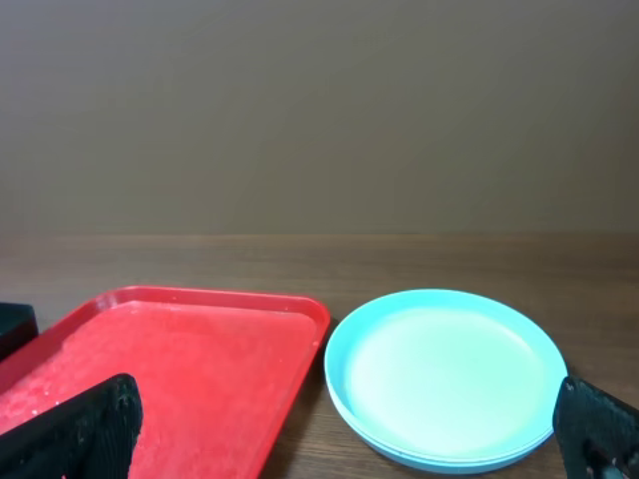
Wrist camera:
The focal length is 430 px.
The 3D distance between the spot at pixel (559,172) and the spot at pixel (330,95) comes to 31.8 centimeters.
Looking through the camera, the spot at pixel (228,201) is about 68.7 centimeters away.
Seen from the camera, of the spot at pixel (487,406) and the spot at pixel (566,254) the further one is the spot at pixel (566,254).
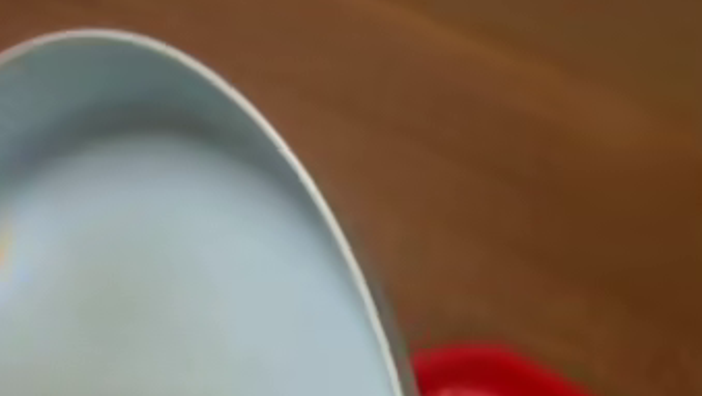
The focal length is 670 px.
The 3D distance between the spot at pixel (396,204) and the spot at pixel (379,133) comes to 5.1 centimeters.
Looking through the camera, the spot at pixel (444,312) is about 31.1 centimeters away.
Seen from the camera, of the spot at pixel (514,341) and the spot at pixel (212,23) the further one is the spot at pixel (212,23).
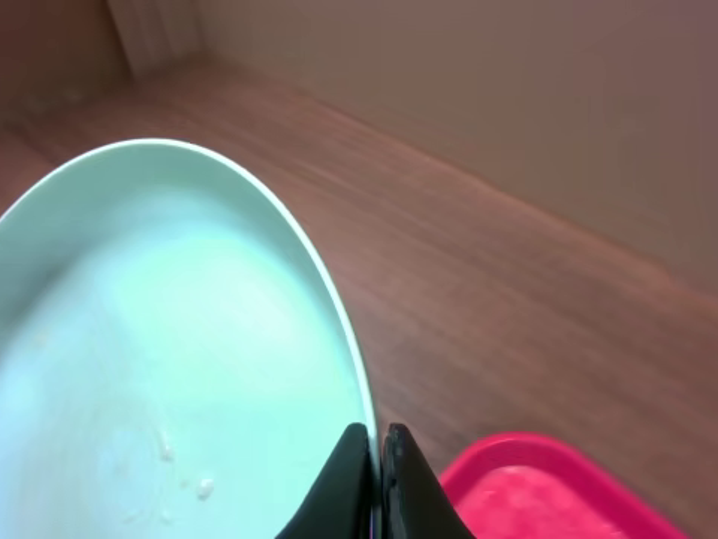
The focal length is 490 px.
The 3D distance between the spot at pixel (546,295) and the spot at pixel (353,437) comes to 30.8 centimeters.
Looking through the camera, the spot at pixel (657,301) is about 34.5 centimeters away.
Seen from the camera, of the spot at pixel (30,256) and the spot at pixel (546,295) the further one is the spot at pixel (546,295).
